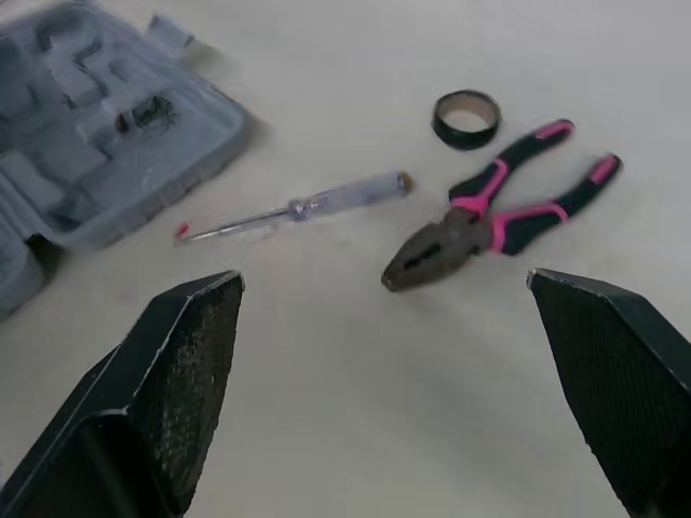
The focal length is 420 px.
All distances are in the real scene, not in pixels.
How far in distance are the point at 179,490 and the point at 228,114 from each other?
9.51 inches

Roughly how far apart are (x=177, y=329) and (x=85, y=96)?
284 millimetres

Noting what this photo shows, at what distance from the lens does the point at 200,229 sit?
0.237 metres

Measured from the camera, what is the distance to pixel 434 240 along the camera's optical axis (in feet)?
0.689

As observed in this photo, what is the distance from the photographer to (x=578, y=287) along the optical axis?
0.266 ft

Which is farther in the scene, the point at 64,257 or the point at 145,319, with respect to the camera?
the point at 64,257

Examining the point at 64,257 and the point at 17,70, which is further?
the point at 17,70

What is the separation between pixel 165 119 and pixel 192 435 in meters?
0.261

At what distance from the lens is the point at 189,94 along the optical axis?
283 millimetres

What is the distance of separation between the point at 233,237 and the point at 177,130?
9.4 centimetres

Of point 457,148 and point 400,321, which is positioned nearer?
point 400,321

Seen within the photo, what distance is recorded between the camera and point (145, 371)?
0.058 m

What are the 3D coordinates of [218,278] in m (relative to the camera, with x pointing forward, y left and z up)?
(0.090, 0.027, -0.004)

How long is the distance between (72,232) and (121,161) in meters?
0.069

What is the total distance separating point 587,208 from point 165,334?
0.244m

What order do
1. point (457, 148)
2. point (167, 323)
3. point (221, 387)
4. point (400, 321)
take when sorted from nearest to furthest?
point (167, 323), point (221, 387), point (400, 321), point (457, 148)

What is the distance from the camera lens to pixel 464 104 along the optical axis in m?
0.285

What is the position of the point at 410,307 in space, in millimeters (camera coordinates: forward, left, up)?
(212, -31, -24)

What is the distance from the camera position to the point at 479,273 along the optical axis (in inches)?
8.67

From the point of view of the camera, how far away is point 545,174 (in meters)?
0.255

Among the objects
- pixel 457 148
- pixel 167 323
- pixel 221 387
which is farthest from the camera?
pixel 457 148

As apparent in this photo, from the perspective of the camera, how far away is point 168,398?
62 millimetres

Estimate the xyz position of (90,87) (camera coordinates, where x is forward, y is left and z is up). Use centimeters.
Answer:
(27.8, 17.0, 11.2)
